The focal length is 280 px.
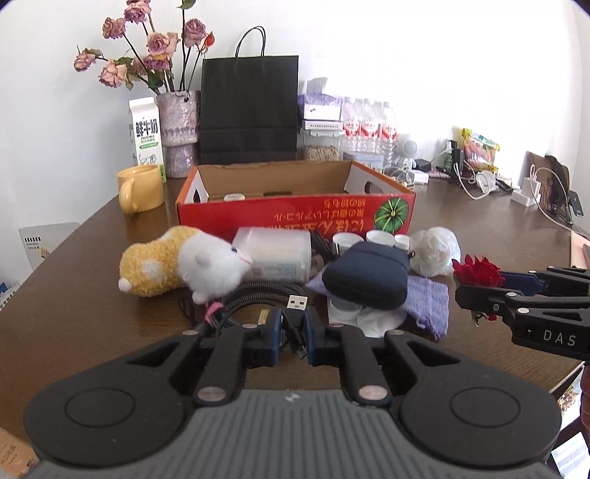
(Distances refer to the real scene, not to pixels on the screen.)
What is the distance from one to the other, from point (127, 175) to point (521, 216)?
37.45 inches

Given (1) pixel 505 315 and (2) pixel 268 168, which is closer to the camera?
(1) pixel 505 315

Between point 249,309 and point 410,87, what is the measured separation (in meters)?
0.851

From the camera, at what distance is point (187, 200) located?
0.350 metres

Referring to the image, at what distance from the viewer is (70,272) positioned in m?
0.286

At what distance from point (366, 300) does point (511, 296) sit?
0.358 feet

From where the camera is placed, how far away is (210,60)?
564 mm

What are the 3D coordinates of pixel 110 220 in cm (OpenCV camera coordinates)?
(-34.7, -4.8, 43.9)

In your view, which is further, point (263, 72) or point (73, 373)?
point (263, 72)

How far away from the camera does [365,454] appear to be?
3.9cm

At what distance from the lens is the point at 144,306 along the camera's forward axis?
0.249 m

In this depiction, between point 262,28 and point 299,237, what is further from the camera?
point 262,28

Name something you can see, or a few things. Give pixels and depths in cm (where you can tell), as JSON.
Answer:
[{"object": "thin black USB cable", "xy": [295, 313]}, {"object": "red cardboard box", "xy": [295, 217], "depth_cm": 34.1}]

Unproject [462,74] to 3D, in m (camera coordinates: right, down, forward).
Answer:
(0.604, -0.609, 0.700)

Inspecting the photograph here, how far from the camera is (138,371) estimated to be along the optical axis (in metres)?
0.061

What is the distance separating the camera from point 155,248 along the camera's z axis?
0.810 feet

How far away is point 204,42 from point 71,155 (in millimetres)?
644

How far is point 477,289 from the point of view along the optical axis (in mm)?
156
